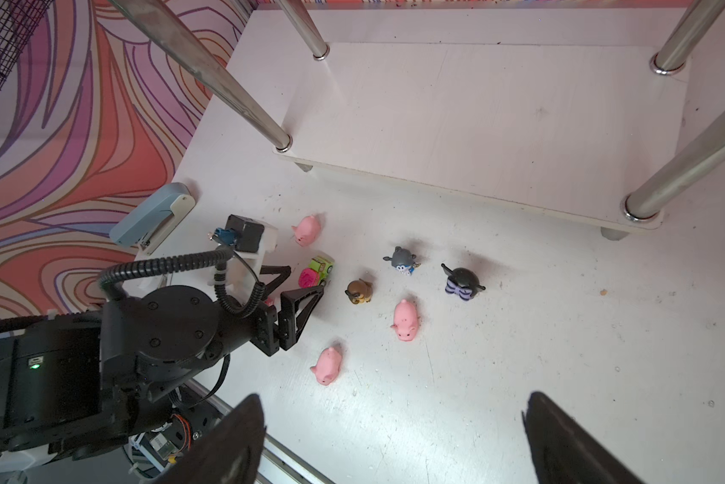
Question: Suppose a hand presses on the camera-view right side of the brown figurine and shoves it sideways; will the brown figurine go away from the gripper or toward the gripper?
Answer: away from the gripper

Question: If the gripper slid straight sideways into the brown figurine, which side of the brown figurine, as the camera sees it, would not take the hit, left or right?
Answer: left

